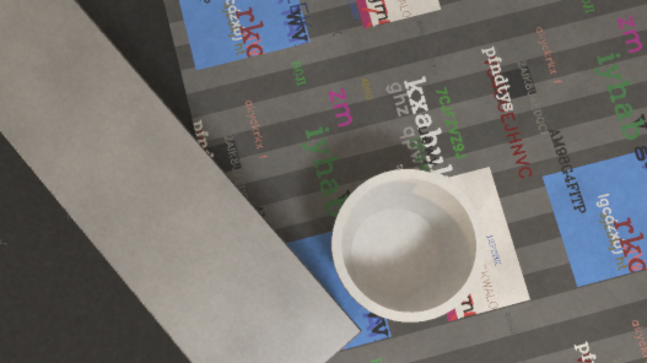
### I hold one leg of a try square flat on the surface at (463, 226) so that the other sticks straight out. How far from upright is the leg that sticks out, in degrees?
87

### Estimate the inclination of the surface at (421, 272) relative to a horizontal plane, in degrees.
0

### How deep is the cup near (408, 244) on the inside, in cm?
5.3

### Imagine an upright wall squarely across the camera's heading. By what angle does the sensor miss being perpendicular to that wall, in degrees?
11

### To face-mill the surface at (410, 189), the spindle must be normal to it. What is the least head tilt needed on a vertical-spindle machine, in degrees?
84

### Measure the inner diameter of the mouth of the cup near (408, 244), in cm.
7.1

